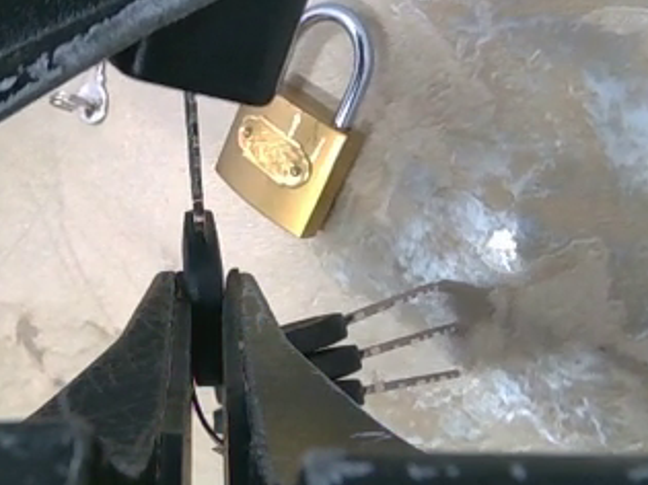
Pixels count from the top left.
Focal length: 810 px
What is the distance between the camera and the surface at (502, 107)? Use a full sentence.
The camera sees the surface at (502, 107) at a depth of 0.186 m.
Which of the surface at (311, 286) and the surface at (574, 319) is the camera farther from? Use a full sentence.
For the surface at (311, 286) versus the surface at (574, 319), the deeper object is the surface at (311, 286).
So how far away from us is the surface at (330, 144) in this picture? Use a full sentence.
The range from the camera to the surface at (330, 144) is 0.204 m.
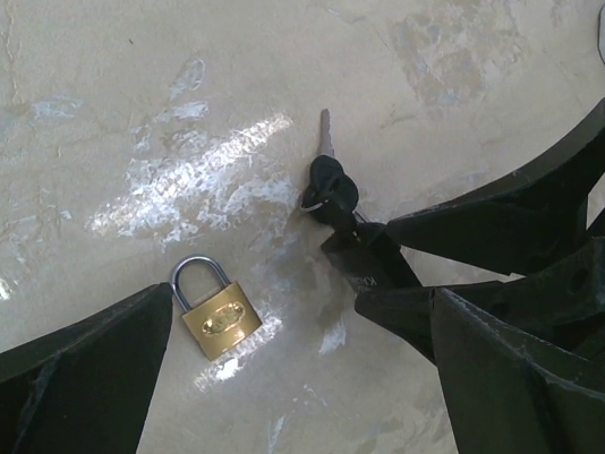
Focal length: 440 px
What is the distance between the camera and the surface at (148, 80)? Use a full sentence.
The camera sees the surface at (148, 80) at a depth of 0.261 m.
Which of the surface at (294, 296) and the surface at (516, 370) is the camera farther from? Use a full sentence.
For the surface at (294, 296) versus the surface at (516, 370), the deeper object is the surface at (294, 296).
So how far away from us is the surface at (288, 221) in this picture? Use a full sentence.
The range from the camera to the surface at (288, 221) is 0.286 m.
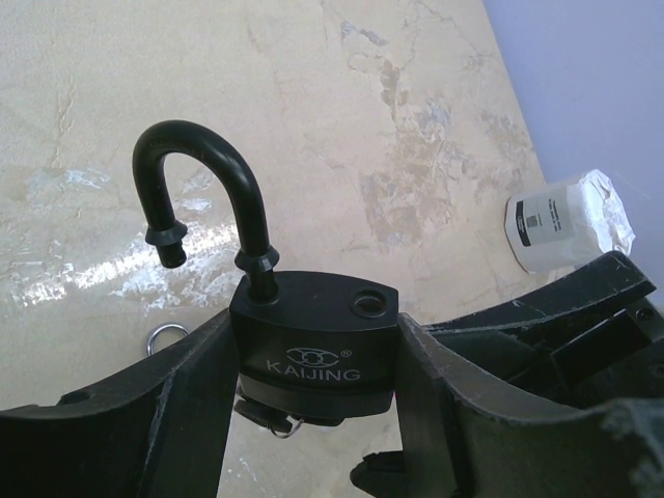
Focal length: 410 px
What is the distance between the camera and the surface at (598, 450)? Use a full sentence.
The camera sees the surface at (598, 450) at a depth of 0.038 m.
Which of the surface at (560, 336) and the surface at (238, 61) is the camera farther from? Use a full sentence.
For the surface at (560, 336) versus the surface at (238, 61), the deeper object is the surface at (238, 61).
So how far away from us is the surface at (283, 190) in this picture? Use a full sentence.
The range from the camera to the surface at (283, 190) is 0.345 m.
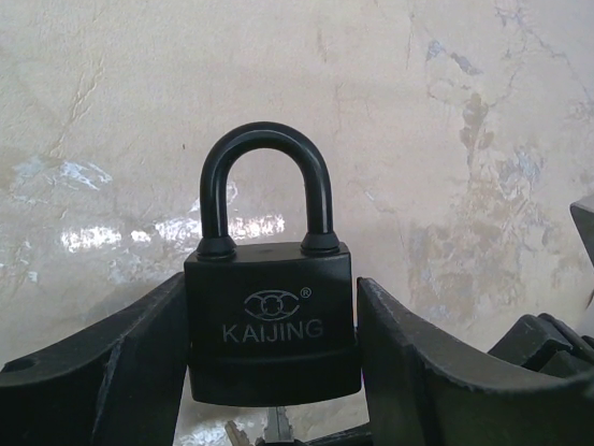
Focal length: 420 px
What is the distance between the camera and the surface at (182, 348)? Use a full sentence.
The camera sees the surface at (182, 348) at a depth of 0.134 m.
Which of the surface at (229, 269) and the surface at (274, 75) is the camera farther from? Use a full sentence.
For the surface at (229, 269) versus the surface at (274, 75), the deeper object is the surface at (274, 75).
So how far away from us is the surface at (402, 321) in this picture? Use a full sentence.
The range from the camera to the surface at (402, 321) is 0.103 m.
